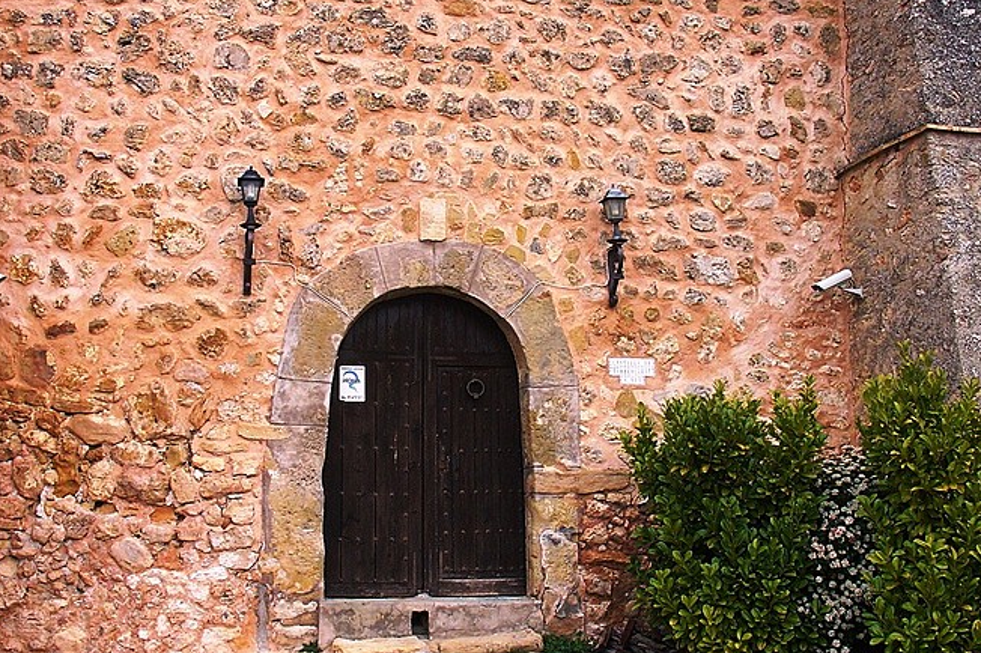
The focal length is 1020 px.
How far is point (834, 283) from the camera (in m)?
5.896
